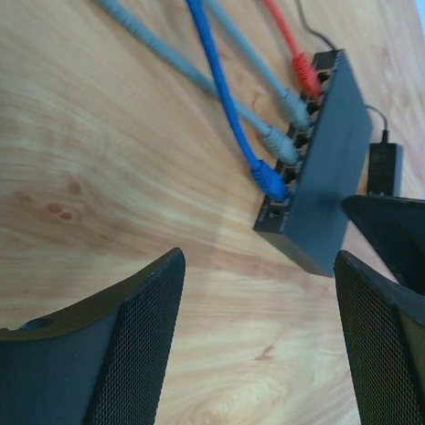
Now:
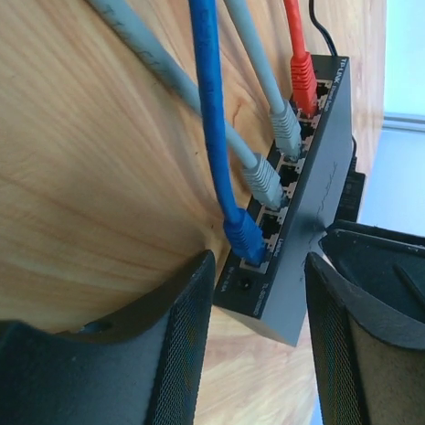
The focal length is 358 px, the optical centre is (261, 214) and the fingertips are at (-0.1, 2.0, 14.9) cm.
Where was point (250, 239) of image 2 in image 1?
[269, 180]
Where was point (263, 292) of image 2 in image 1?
[286, 217]
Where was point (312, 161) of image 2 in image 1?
[318, 130]
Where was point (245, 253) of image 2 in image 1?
[268, 190]
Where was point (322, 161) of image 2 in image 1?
[330, 129]
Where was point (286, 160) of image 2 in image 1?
[300, 130]
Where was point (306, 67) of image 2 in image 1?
[302, 63]
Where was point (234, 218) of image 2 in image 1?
[255, 166]
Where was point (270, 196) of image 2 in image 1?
[285, 154]
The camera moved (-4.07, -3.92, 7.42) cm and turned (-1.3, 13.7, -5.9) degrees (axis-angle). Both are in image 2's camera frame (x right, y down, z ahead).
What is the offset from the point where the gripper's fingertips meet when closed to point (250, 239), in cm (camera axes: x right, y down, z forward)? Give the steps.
In image 1: (269, 180)
Lens distortion: small
Corrected for the turn = (269, 180) rotated by (1.3, -13.7, 5.9) degrees = (186, 167)
Shift in y = 167 - 239 = -72 px
Pixels from centre = 167 - 214 = -47 px
Depth = (focal length * move down - pixels from centre * move ahead) / shift = (358 * (-3.92) - (-47) * 7.42) / (-72) = (-1403.36 - (-348.74)) / (-72) = -1054.62 / (-72) = 14.6 cm
Right of the camera = (x - centre x) * depth / focal length = (250 - 261) * 14.6 / 358 = -0.4 cm
Down from the camera = (y - centre y) * depth / focal length = (239 - 214) * 14.6 / 358 = 1.0 cm
Offset = (right, down, depth) - fingertips = (-0.4, 1.0, 14.6) - (-0.1, 2.0, 14.9) = (-0.3, -1.0, -0.3) cm
Between the fingers? maybe
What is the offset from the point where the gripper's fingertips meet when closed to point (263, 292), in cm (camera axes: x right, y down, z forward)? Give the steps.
In image 1: (286, 217)
Lens distortion: small
Corrected for the turn = (286, 217) rotated by (1.3, -13.7, 5.9) degrees = (200, 207)
Shift in y = 207 - 292 = -85 px
Pixels from centre = 207 - 214 = -7 px
Depth = (focal length * move down - pixels from centre * move ahead) / shift = (358 * (-3.92) - (-7) * 7.42) / (-85) = (-1403.36 - (-51.94)) / (-85) = -1351.42 / (-85) = 15.9 cm
Right of the camera = (x - centre x) * depth / focal length = (263 - 261) * 15.9 / 358 = 0.1 cm
Down from the camera = (y - centre y) * depth / focal length = (292 - 214) * 15.9 / 358 = 3.5 cm
Offset = (right, down, depth) - fingertips = (0.1, 3.5, 15.9) - (-0.1, 2.0, 14.9) = (0.2, 1.5, 1.0) cm
Between the fingers? maybe
